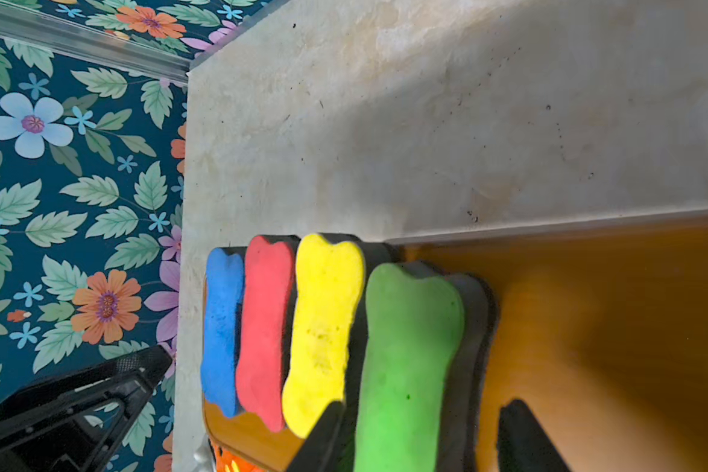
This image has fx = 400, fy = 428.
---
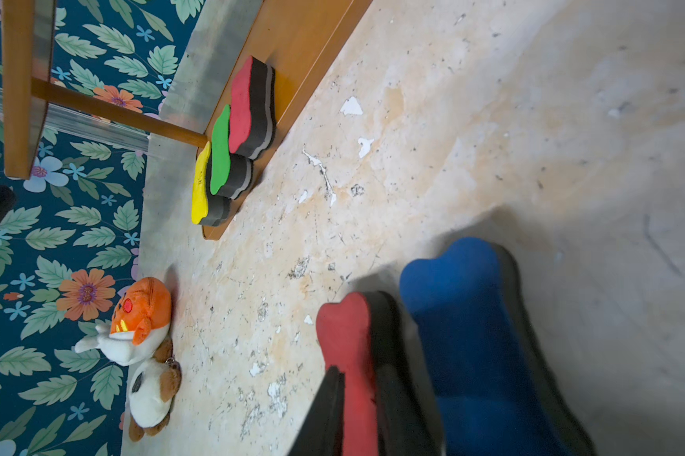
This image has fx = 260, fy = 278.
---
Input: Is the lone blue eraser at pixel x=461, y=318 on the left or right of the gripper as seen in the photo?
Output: right
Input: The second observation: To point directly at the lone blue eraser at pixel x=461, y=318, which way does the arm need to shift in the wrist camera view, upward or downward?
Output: up
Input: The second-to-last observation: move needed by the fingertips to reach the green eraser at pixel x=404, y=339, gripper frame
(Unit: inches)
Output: 0.1 inches to the left, 0.0 inches up, 0.9 inches forward
